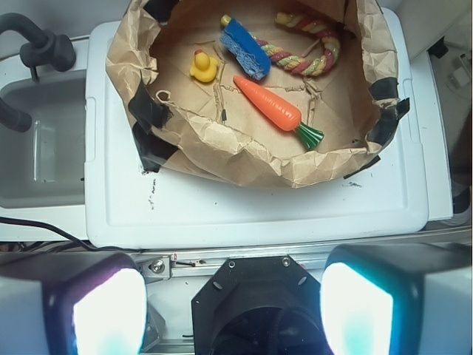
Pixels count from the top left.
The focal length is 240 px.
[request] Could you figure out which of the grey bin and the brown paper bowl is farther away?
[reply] the grey bin
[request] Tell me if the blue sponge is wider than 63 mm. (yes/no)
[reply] no
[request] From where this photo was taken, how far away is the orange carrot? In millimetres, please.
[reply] 278 mm
